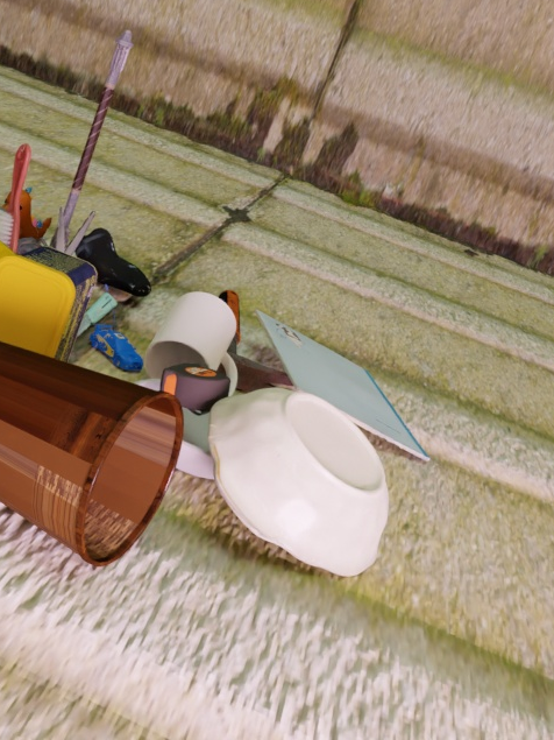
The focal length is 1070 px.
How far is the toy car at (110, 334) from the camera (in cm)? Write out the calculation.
Edges: (107, 292), (118, 369)
Physical size parallel to the image plane ≈ 8.5 cm
Size in the image = sqrt((118 - 107)^2 + (369 - 292)^2) = 78 px
Distance = focal length * physical size / size in the image = 1070 * 8.5 / 78 = 116.6 cm
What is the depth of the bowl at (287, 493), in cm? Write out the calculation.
Edges: (300, 391), (301, 562)
Physical size parallel to the image plane ≈ 14.6 cm
Size in the image = sqrt((301 - 300)^2 + (562 - 391)^2) = 171 px
Distance = focal length * physical size / size in the image = 1070 * 14.6 / 171 = 91.4 cm
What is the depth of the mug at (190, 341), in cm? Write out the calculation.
Edges: (229, 305), (230, 392)
Physical size parallel to the image plane ≈ 9.2 cm
Size in the image = sqrt((230 - 229)^2 + (392 - 305)^2) = 87 px
Distance = focal length * physical size / size in the image = 1070 * 9.2 / 87 = 113.1 cm
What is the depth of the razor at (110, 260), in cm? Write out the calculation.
Edges: (88, 232), (144, 297)
Physical size parallel to the image plane ≈ 11.2 cm
Size in the image = sqrt((144 - 88)^2 + (297 - 232)^2) = 86 px
Distance = focal length * physical size / size in the image = 1070 * 11.2 / 86 = 139.3 cm
